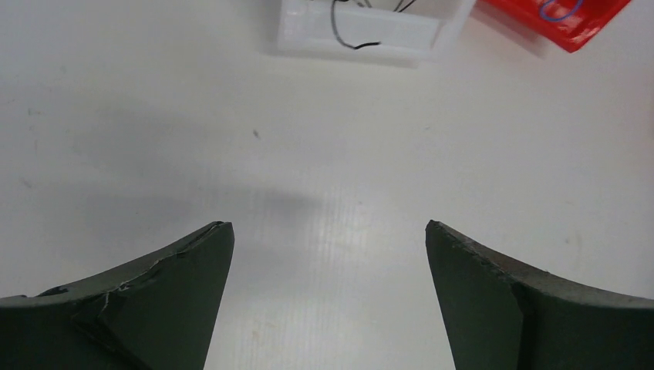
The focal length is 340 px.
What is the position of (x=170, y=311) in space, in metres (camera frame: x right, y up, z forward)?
(-0.045, -0.035, 0.093)

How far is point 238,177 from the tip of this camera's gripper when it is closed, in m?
0.103

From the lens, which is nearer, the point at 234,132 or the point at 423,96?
the point at 234,132

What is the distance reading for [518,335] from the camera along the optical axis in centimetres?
7.4

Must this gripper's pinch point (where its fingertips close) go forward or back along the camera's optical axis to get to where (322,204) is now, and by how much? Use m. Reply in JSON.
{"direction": "forward", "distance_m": 0.095}

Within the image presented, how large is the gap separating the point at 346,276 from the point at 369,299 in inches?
1.05

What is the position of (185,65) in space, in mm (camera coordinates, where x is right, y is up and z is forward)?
(-97, 83, 220)

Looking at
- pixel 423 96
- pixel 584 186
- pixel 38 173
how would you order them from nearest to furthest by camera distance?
1. pixel 38 173
2. pixel 423 96
3. pixel 584 186

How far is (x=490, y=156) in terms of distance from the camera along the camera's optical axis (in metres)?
0.289

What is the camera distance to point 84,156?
0.663 feet

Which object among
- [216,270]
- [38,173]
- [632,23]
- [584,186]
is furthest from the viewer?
[632,23]

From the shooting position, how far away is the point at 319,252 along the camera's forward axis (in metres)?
0.242

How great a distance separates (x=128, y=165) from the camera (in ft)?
0.686

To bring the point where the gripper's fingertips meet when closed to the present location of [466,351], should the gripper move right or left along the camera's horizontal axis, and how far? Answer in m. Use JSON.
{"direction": "right", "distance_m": 0.045}

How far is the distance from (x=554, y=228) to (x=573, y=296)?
292mm

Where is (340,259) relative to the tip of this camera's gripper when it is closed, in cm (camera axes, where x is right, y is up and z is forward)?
(1.0, -3.4, 9.7)

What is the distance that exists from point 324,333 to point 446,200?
0.471 ft

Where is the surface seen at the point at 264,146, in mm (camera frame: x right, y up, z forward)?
(-46, 30, 234)

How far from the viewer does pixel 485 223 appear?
285mm

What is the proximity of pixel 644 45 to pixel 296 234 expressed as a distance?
17.03 inches

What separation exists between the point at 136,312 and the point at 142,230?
0.152 meters

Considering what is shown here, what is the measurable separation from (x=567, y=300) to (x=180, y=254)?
98mm

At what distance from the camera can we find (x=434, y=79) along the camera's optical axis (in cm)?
27.6

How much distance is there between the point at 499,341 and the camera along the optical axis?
83mm

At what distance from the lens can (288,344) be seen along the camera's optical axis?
234 mm

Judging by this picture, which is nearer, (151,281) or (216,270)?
(151,281)

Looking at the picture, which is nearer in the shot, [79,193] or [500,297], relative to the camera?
[500,297]
